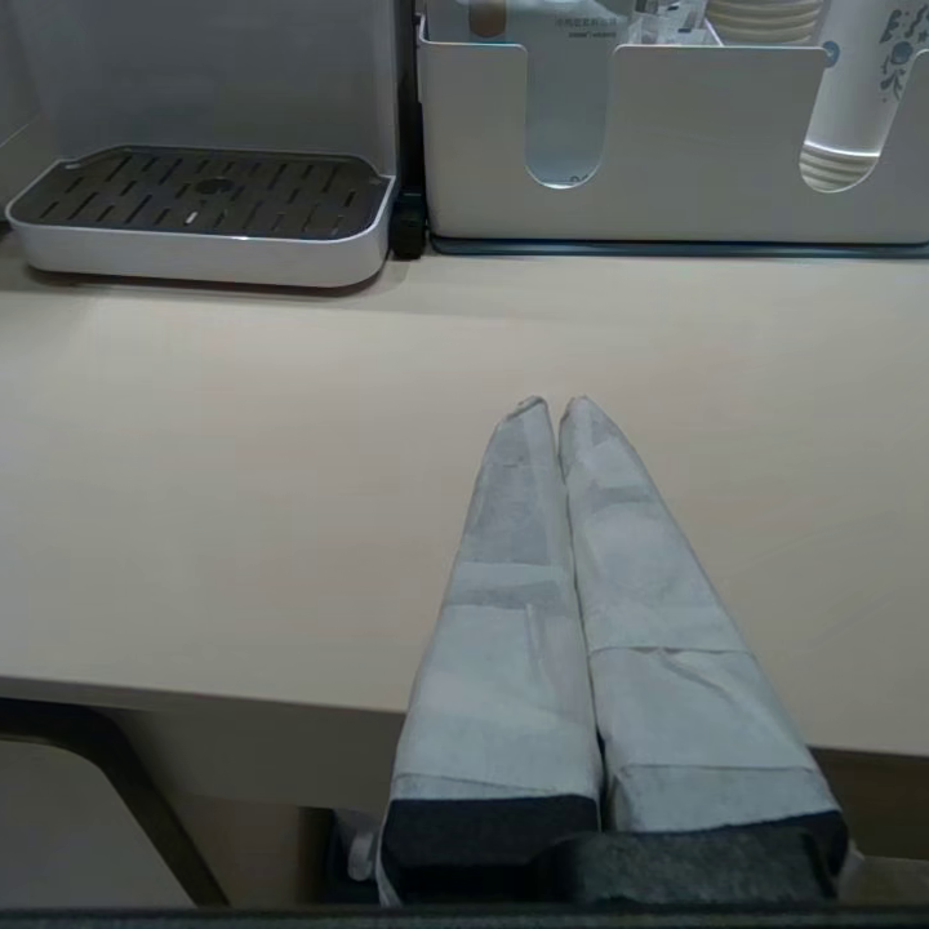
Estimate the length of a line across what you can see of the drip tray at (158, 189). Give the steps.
Real size ≈ 18.6 cm
Edge pixels: (34, 183), (382, 202)
Apparent size = √((382 - 34)² + (202 - 183)²) = 349 px
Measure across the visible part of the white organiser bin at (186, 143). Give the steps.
Real size ≈ 19.3 cm
Edge pixels: (56, 143), (396, 143)
Apparent size = 396 - 56 = 340 px
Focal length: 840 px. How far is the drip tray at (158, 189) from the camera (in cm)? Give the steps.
Depth = focal length × real size / apparent size = 840 × 18.6 / 349 = 44.8 cm
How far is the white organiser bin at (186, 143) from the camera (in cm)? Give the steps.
Depth = focal length × real size / apparent size = 840 × 19.3 / 340 = 47.7 cm
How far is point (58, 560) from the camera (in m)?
0.300
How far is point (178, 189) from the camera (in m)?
0.440
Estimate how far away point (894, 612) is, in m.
0.287
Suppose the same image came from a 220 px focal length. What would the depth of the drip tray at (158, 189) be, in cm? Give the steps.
Depth = focal length × real size / apparent size = 220 × 18.6 / 349 = 11.7 cm
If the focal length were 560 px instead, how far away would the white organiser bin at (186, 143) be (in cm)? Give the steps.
Depth = focal length × real size / apparent size = 560 × 19.3 / 340 = 31.8 cm
